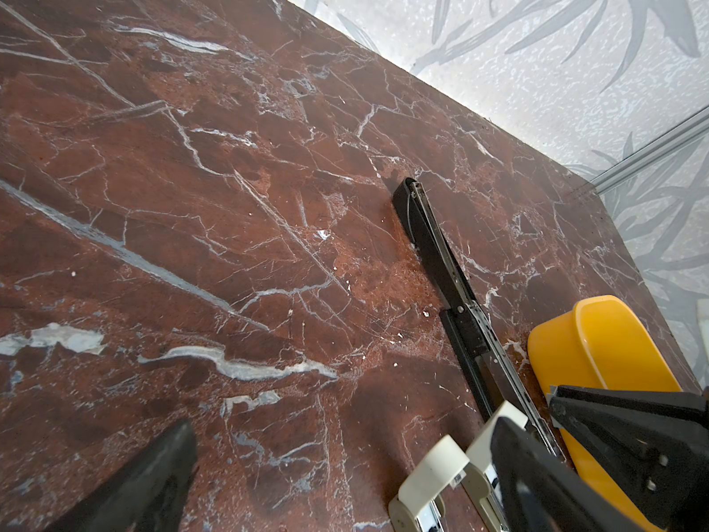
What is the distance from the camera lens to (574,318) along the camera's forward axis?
0.302 metres

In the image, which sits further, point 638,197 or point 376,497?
point 638,197

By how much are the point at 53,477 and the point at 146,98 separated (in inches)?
9.76

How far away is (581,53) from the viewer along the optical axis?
0.553 metres

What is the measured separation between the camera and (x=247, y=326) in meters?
0.206

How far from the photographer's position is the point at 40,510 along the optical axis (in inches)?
5.02

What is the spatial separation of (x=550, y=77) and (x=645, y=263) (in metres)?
0.460

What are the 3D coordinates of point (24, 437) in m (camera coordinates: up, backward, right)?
(-0.075, -0.133, -0.155)

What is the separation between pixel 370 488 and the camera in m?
0.202

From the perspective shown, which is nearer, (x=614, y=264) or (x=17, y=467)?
(x=17, y=467)

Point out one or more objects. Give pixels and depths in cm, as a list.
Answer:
- stapler [438,271]: 30.7 cm

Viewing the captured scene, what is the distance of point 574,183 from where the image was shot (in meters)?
0.702

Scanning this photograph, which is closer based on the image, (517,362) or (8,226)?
(8,226)

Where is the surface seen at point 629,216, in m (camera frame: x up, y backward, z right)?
(0.114, -0.757, 0.669)

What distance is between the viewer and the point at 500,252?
41.4cm

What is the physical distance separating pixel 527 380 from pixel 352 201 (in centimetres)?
26.0

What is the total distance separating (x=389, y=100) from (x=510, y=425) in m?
0.444

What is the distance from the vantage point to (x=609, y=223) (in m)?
0.707
